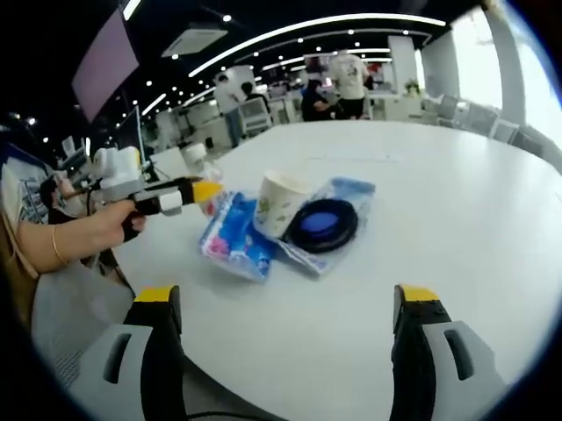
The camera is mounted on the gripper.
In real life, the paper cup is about 4in long.
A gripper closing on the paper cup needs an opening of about 2in.
